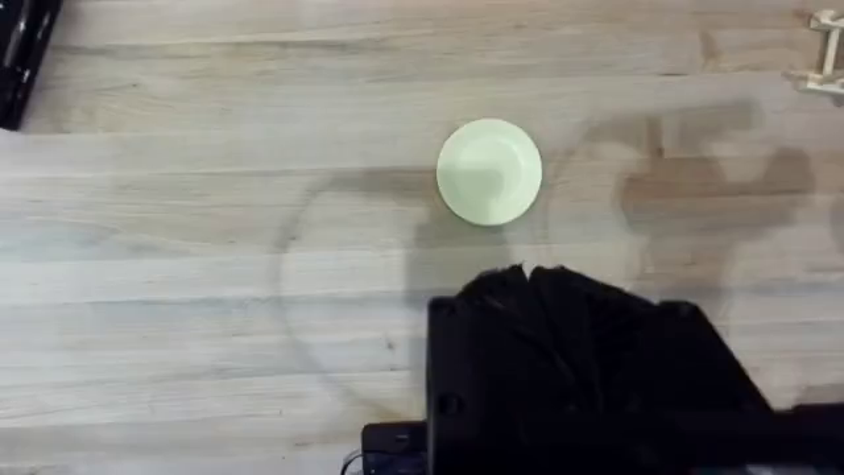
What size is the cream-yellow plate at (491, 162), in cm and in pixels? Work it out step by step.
Real size ≈ 11.6 cm
Edge pixels: (489, 119), (489, 224)
Apparent size = 224 - 119 = 105 px
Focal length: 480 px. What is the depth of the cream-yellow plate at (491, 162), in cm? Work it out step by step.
Distance = focal length × real size / apparent size = 480 × 11.6 / 105 = 53.0 cm
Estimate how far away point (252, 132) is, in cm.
52.4
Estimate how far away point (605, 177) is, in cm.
53.7
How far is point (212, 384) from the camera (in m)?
0.540
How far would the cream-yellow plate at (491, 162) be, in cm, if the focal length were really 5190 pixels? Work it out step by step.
Distance = focal length × real size / apparent size = 5190 × 11.6 / 105 = 573.4 cm
